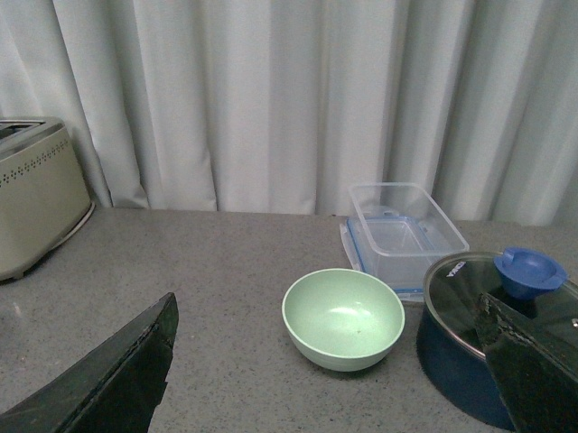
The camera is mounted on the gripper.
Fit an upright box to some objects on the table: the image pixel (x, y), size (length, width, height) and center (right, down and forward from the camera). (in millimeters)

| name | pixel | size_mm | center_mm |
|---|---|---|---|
| light green bowl | [341, 320] | [130, 127, 56] | [59, 125, 406] |

